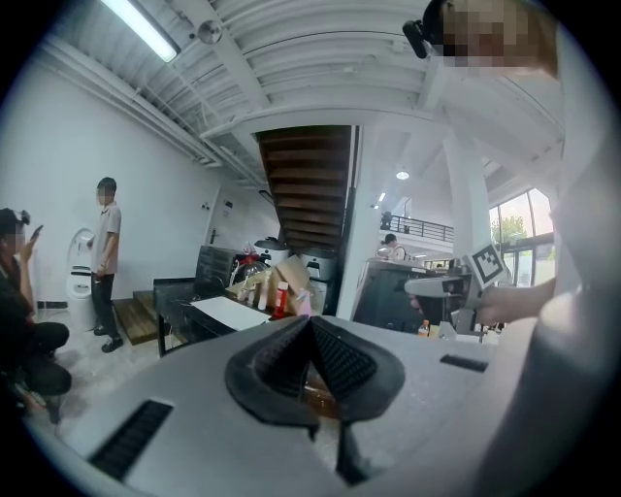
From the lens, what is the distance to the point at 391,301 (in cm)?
106.0

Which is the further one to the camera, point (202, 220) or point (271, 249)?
point (202, 220)

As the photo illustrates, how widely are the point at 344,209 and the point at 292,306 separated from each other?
183.4cm

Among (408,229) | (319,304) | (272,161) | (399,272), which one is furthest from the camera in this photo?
(408,229)

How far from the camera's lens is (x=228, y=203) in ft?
10.617

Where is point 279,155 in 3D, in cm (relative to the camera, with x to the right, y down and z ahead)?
(-44.3, -135.5, 195.9)

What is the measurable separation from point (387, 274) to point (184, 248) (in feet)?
10.656

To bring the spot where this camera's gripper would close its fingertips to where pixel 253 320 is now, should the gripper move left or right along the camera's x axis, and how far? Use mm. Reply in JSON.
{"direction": "left", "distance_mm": 329}

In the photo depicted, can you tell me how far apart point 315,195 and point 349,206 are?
866mm

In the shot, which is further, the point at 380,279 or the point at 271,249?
the point at 271,249

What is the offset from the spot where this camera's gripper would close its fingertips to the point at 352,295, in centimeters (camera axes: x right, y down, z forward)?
(32.7, 33.1, 96.8)

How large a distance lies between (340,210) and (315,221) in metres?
0.583

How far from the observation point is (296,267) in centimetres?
125.1

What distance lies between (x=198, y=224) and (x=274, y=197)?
5.457 feet

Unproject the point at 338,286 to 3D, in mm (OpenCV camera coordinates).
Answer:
(493, 702, 2444)

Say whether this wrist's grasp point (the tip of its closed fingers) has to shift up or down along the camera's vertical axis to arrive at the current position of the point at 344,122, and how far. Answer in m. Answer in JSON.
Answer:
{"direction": "up", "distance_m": 1.387}

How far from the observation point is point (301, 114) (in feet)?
4.045

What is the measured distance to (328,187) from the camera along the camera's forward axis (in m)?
2.226

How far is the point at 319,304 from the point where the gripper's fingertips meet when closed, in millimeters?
1515

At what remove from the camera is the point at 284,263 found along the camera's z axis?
108.0 centimetres

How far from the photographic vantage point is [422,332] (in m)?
0.668

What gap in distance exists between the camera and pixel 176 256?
6.961ft

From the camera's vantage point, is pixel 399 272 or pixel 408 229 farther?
pixel 408 229

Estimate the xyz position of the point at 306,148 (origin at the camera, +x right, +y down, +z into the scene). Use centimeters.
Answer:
(-4.9, -139.0, 183.7)

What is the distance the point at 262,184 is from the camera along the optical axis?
328.5cm

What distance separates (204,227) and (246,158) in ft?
5.491

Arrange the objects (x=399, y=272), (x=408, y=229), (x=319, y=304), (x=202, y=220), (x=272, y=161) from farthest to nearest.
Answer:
(x=408, y=229), (x=202, y=220), (x=272, y=161), (x=319, y=304), (x=399, y=272)
